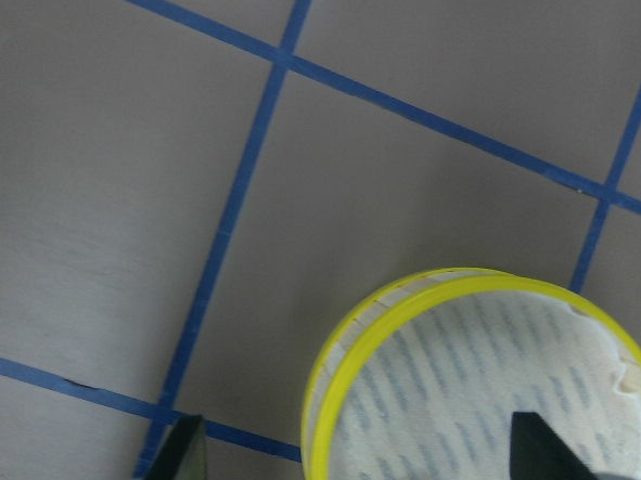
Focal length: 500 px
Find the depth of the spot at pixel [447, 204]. ~341 millimeters
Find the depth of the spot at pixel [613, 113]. ~358 millimeters
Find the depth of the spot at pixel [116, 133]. ~309 millimeters
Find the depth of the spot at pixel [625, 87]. ~359 millimeters
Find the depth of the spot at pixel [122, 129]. ~309 millimeters
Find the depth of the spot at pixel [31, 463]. ~306 millimeters
